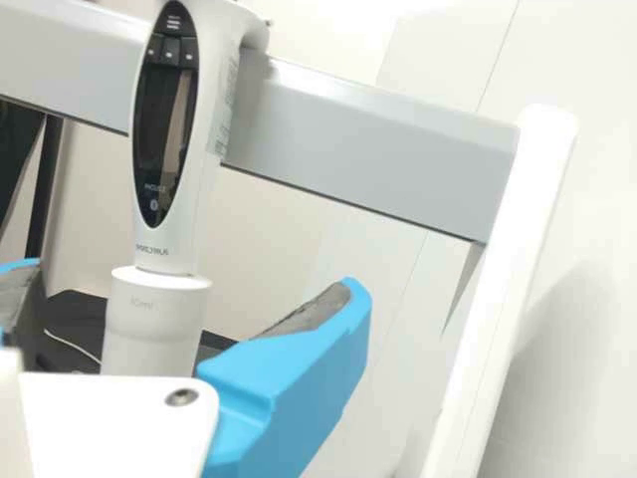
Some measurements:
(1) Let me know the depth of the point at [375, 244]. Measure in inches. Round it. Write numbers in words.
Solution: fifteen inches
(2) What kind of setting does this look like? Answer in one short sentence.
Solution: It looks like an indoor space with plain, pale walls.
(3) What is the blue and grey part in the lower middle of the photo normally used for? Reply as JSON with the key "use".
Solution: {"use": "gripping and holding objects"}
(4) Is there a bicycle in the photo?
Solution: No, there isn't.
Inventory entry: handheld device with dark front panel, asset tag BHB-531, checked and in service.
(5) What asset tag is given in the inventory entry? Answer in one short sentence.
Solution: The asset tag is BHB-531.
